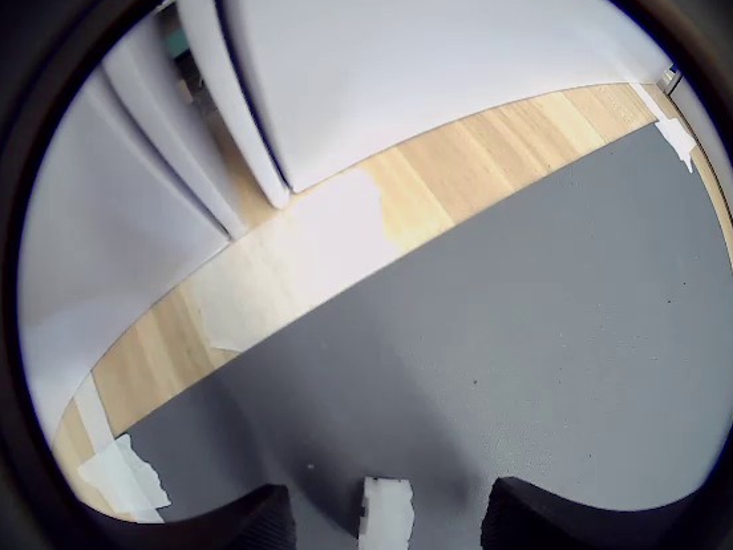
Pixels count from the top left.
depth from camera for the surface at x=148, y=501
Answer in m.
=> 0.081
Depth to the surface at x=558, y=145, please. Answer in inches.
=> 4.5
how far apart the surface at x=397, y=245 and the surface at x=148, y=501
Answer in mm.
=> 137
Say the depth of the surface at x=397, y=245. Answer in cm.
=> 10.4
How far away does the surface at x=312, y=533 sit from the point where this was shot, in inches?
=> 3.3
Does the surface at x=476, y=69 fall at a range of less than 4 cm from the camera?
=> No.
